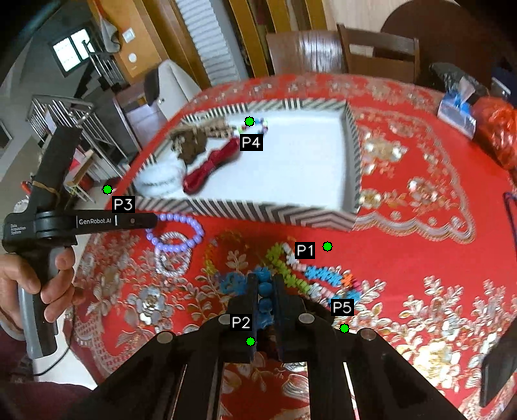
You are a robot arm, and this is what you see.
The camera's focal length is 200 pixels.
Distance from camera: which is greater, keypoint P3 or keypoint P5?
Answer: keypoint P3
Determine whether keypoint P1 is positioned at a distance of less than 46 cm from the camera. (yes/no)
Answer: yes
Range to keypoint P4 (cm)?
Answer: around 33.4 cm
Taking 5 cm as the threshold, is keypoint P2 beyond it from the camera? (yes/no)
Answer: yes
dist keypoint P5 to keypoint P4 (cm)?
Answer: around 35.7 cm
